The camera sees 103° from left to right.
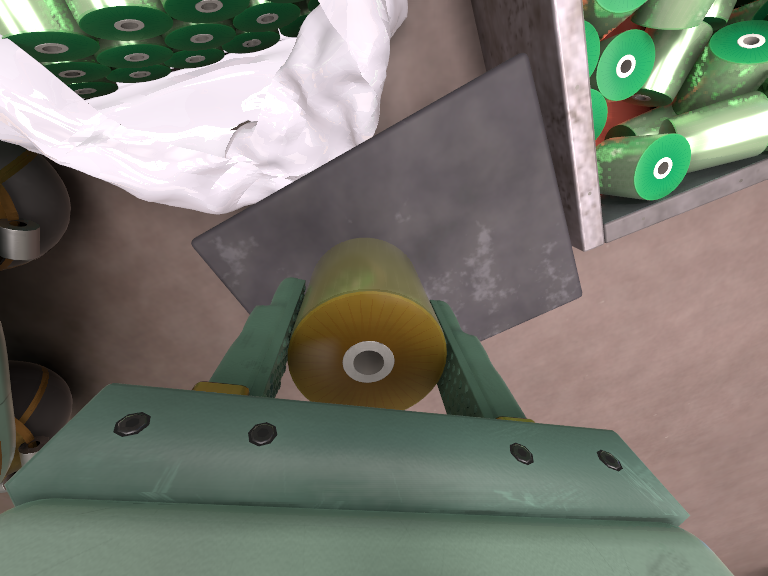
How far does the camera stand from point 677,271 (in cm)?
50.8

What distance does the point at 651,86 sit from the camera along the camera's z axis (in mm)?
326

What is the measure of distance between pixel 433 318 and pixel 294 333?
1.93 inches

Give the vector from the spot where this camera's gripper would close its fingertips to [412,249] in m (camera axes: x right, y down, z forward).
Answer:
(0.033, -0.042, 0.103)

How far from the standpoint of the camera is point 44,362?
49.2cm

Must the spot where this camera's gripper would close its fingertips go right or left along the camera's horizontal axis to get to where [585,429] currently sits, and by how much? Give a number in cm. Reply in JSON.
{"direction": "right", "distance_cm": 5.7}

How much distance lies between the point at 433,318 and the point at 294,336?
0.162 ft

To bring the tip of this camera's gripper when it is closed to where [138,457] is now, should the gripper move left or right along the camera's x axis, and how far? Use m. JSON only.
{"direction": "left", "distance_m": 0.028}

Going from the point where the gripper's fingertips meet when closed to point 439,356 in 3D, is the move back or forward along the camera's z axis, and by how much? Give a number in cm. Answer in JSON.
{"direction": "back", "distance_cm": 3.7}

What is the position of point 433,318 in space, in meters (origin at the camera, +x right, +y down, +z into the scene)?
(0.018, 0.011, 0.108)

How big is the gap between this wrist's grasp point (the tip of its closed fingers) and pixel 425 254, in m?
0.121

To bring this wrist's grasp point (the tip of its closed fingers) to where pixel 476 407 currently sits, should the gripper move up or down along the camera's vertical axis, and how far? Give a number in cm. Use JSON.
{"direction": "down", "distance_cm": 2.6}

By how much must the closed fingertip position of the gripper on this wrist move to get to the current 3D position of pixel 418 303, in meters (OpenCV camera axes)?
(0.021, -0.004, -0.046)

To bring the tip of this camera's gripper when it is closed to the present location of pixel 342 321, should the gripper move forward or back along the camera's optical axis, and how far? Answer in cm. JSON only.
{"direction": "back", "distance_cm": 4.6}

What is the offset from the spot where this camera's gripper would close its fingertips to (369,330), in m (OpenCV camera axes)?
(0.004, 0.006, -0.044)

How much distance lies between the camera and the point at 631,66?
309mm

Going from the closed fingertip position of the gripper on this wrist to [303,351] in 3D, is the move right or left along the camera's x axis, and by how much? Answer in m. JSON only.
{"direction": "left", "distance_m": 0.020}

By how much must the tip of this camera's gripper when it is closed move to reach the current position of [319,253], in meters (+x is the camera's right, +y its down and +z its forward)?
(-0.044, -0.038, 0.099)

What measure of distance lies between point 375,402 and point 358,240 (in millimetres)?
77

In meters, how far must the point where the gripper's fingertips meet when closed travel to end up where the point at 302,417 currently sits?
0.095
